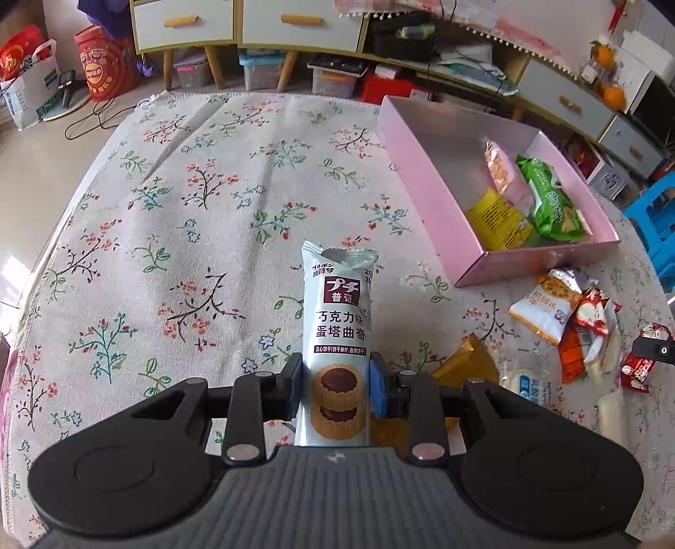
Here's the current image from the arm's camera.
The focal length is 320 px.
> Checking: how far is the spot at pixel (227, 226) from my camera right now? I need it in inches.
roughly 8.6 in
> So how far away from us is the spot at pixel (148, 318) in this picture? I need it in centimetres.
roughly 17.6 cm
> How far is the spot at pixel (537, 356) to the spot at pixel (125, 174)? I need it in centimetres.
roughly 39.1 cm
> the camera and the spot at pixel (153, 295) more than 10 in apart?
no
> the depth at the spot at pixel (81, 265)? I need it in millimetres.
roughly 184 mm
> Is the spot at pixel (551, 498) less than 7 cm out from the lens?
yes
